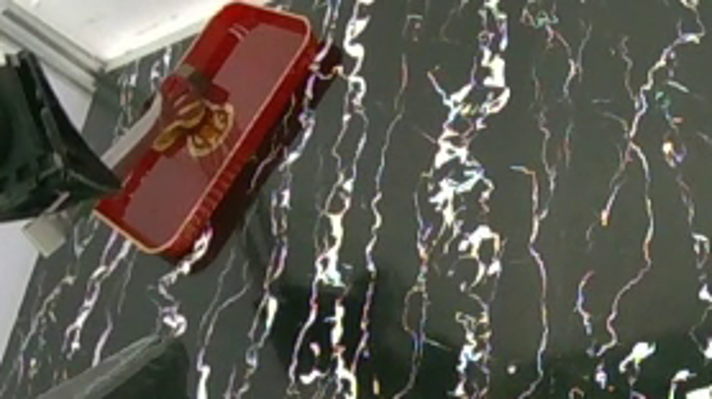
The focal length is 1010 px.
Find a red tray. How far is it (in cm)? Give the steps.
Location: (221, 103)
Opposite edges: (127, 237), (281, 11)
Apparent size = sqrt((281 - 127)^2 + (237 - 11)^2) = 273 px
True size ≈ 24.4 cm
Distance from the camera = focal length * true size / apparent size = 1010 * 24.4 / 273 = 90.3 cm
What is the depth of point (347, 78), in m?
0.822
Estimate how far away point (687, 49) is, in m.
0.633
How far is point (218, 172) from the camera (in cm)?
82.4
